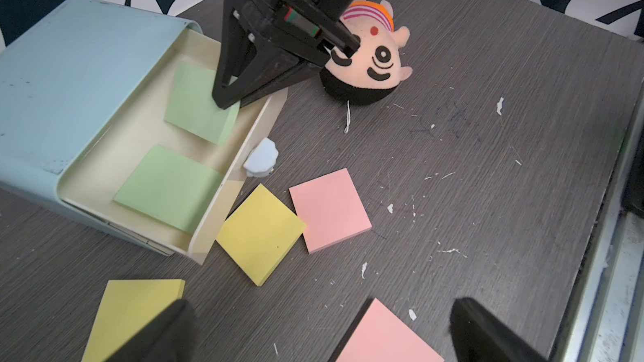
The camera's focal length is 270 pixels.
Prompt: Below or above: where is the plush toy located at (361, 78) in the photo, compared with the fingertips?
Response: Above

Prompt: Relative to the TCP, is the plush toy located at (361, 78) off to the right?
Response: Yes

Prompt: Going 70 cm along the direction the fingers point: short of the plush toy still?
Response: No

